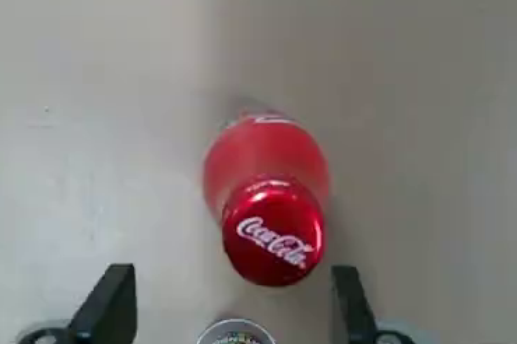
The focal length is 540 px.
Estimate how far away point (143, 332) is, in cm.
33.3
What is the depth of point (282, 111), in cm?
32.4
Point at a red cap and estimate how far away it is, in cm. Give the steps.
Location: (271, 218)
Edge pixels: (273, 178), (273, 285)
Size in the image = 285 - 178 = 107 px
Physical size ≈ 2.9 cm
Distance from the camera = focal length * physical size / size in the image = 540 * 2.9 / 107 = 14.6 cm
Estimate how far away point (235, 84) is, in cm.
32.3
